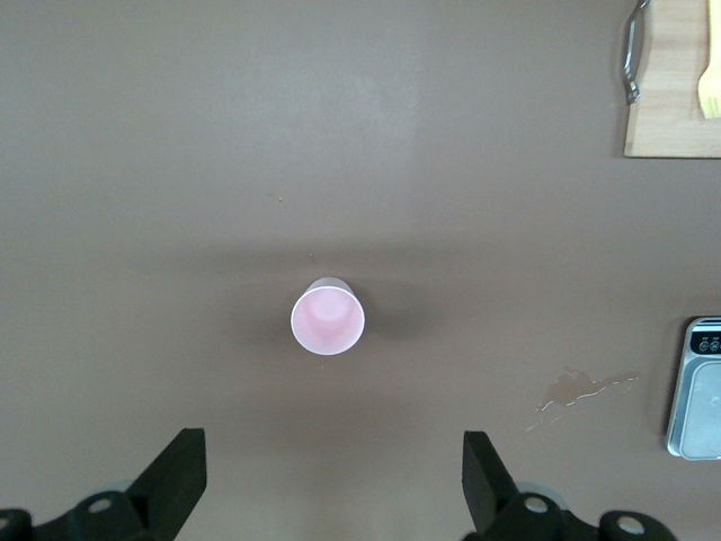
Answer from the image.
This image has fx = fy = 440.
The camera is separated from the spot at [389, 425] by 587 millimetres.
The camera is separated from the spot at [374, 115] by 487 millimetres.
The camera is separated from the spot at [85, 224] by 497 millimetres.
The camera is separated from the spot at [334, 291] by 529 millimetres.
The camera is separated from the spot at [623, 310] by 566 millimetres.
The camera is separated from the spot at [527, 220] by 528 millimetres.
